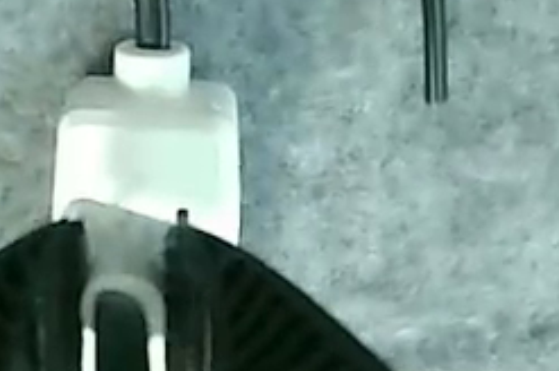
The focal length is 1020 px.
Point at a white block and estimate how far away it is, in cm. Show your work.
Pixel: (148, 150)
Edges: (57, 127), (239, 148)
Apparent size = sqrt((239 - 57)**2 + (148 - 127)**2) = 183 px
Actual size ~ 2.8 cm
Depth = focal length * actual size / apparent size = 1020 * 2.8 / 183 = 15.6 cm
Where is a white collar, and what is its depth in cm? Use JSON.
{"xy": [125, 243], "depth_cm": 13.1}
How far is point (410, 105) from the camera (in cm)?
17.9
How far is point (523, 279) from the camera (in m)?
0.197
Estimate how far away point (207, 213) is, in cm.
15.7
